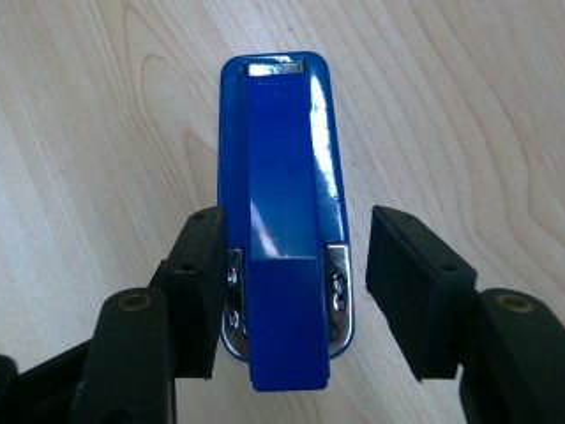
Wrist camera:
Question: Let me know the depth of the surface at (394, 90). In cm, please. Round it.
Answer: Roughly 18 cm from the viewpoint.

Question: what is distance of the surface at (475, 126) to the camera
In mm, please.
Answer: Approximately 177 mm.

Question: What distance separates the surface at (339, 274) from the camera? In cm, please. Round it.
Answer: Its depth is about 16 cm.

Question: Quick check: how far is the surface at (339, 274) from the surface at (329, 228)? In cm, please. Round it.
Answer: Best guess: 2 cm.

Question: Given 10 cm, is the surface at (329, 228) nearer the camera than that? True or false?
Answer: False

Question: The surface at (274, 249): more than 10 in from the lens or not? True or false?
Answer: False

